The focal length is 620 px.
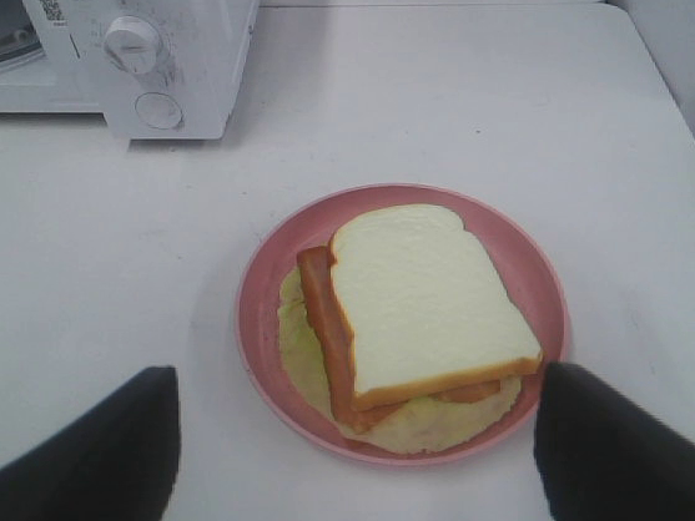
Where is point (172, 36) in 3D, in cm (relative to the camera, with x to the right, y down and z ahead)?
(-12.6, -16.1, 45.1)

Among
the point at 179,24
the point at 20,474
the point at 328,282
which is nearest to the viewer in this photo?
the point at 20,474

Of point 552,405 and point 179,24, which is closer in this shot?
point 552,405

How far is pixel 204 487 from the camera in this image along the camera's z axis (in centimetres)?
35.7

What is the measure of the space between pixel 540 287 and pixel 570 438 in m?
0.322

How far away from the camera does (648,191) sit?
497mm

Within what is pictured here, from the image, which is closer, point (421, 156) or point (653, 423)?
point (653, 423)

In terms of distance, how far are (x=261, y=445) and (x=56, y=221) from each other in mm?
256

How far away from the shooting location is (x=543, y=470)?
0.119 metres

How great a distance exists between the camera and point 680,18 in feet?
1.876

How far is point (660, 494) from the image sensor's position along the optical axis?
79 mm

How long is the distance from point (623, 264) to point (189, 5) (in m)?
0.357

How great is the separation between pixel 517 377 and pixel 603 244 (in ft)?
0.507

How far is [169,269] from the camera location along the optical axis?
0.458 m

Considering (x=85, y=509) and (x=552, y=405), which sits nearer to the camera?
(x=85, y=509)

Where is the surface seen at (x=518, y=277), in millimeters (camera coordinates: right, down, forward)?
(118, 12, 428)

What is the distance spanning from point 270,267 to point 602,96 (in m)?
0.362

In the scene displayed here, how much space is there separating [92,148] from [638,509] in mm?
545

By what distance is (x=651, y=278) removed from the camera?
0.441 meters

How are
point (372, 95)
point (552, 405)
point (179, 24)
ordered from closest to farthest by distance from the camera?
point (552, 405) → point (179, 24) → point (372, 95)

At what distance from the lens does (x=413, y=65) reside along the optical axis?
61.6cm

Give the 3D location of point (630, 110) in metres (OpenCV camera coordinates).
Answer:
(0.257, -0.137, 0.563)

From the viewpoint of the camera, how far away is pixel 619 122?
553 mm
